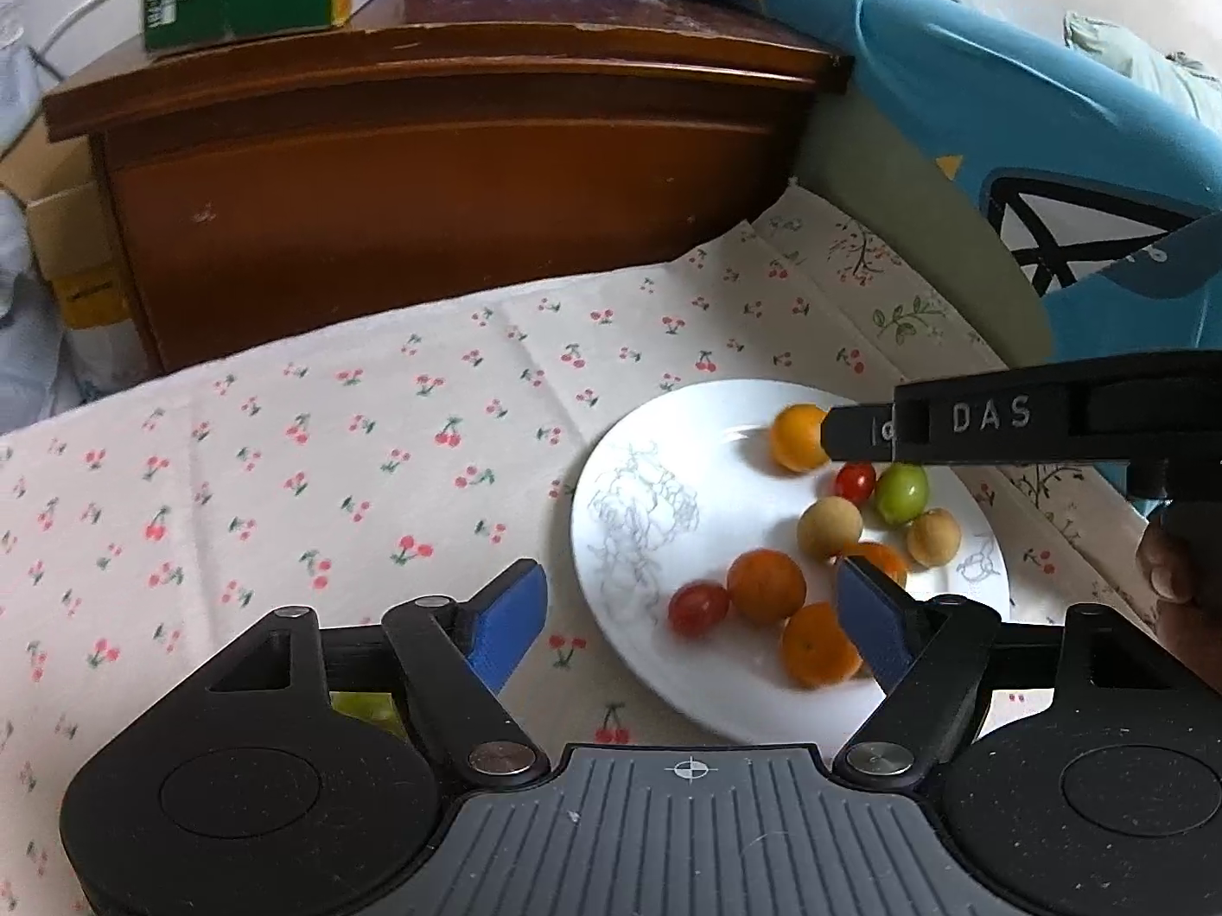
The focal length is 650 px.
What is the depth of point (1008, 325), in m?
0.30
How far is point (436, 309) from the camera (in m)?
0.35
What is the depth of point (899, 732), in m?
0.07
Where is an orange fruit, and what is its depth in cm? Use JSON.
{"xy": [766, 583], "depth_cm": 24.3}
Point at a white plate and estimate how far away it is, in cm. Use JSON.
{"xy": [679, 490], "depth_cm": 29.9}
